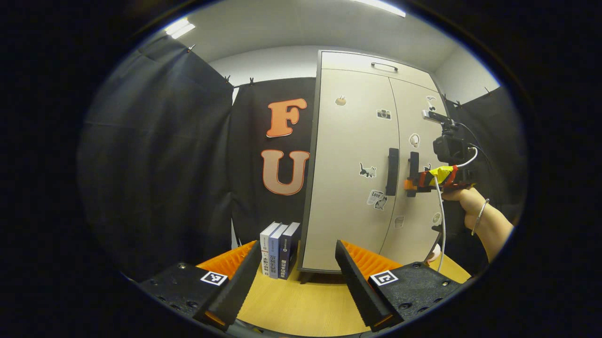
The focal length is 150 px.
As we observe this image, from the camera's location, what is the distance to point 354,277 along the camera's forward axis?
0.08 meters

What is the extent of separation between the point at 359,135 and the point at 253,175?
2.628 feet

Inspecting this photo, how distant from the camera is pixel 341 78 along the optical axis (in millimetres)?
465

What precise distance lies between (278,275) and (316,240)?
14.31 inches

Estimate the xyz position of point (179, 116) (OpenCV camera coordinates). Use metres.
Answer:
(-0.654, -0.340, 0.574)

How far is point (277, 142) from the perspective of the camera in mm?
985

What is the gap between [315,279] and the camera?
564mm

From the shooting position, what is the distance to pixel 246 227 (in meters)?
1.06

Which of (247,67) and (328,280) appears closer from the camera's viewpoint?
(328,280)

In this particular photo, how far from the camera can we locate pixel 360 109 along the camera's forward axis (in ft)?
1.50

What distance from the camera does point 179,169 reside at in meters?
0.64

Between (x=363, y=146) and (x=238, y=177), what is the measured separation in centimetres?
89.4

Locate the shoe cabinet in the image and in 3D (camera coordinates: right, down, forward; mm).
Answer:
(357, 188), at (192, 63, 471)

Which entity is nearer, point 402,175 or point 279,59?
point 402,175

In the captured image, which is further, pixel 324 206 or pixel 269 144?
pixel 269 144

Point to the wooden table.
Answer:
(301, 305)

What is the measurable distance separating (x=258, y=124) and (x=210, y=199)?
69.1 cm

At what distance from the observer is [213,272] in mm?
67

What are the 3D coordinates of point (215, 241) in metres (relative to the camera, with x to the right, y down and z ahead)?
(-0.632, 0.608, 0.895)
